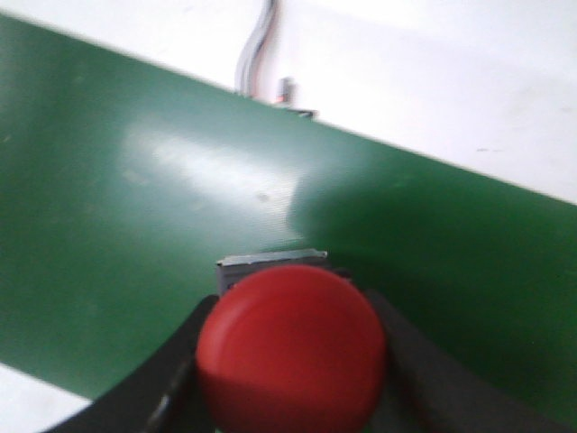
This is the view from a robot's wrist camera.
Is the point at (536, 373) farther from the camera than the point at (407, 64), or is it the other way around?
The point at (407, 64).

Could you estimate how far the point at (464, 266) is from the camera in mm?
Roughly 185 millimetres.

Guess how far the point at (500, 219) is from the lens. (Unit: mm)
Roughly 184 millimetres.

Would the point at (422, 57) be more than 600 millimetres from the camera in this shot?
No.

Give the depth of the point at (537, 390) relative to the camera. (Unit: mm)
Roughly 182 millimetres.

